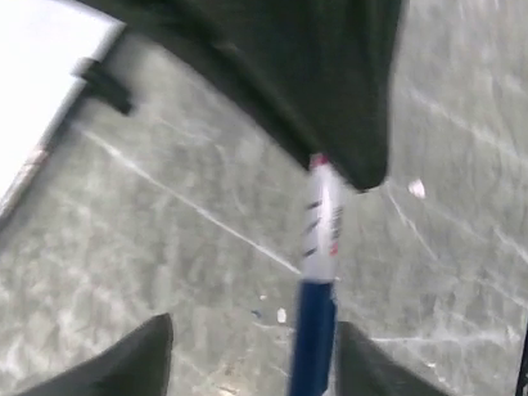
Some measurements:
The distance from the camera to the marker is 0.155 metres.
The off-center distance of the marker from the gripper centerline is 0.020 metres right.
